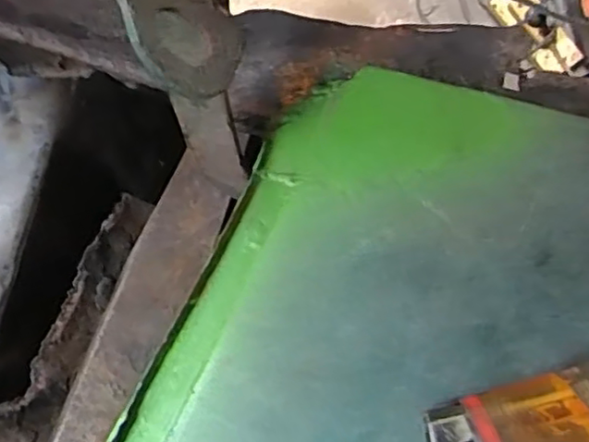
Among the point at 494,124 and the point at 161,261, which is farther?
the point at 161,261

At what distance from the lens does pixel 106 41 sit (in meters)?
0.263

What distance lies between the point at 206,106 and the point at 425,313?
0.096 meters

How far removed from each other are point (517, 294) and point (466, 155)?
0.152 ft

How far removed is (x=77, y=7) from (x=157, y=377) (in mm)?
160

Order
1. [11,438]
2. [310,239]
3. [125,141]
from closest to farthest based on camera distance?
[310,239] < [11,438] < [125,141]

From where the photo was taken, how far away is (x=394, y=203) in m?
0.204

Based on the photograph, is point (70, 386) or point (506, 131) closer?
point (506, 131)

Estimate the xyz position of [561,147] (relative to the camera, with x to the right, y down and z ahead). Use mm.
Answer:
(85, -23, 212)

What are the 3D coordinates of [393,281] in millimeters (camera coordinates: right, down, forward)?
(29, 18, 195)

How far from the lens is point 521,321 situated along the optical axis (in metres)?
0.193

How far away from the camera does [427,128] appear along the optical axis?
0.216m

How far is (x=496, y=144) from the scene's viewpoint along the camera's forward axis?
213 mm

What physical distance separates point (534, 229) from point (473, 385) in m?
0.052

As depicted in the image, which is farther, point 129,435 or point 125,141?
point 125,141

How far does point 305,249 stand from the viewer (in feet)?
0.656

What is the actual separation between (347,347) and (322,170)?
57mm

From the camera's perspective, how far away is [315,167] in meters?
0.211

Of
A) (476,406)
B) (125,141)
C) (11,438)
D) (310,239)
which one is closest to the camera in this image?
(476,406)

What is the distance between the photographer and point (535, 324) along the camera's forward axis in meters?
0.193

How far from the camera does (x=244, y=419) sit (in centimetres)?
18.4

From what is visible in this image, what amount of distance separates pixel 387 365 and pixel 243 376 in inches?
1.65

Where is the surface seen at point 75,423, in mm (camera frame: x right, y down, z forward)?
(-106, 98, 306)
